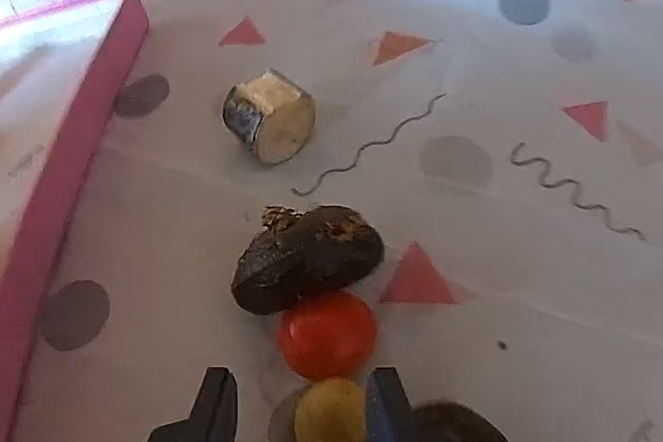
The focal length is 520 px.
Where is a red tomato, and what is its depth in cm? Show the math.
Pixel: (326, 333)
Edge pixels: (285, 362), (375, 318)
Span in pixels = sqrt((375 - 285)^2 + (362 - 318)^2) = 100 px
Physical span ≈ 3.2 cm
Distance from the camera = focal length * physical span / span in pixels = 520 * 3.2 / 100 = 16.6 cm
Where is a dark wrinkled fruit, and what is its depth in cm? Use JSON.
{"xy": [308, 247], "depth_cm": 16.3}
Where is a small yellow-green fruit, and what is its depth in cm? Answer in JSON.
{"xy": [329, 421], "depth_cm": 14.5}
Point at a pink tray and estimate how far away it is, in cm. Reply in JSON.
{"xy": [57, 196], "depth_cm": 20.5}
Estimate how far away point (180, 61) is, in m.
0.268
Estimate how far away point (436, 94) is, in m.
0.236
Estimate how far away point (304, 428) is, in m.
0.147
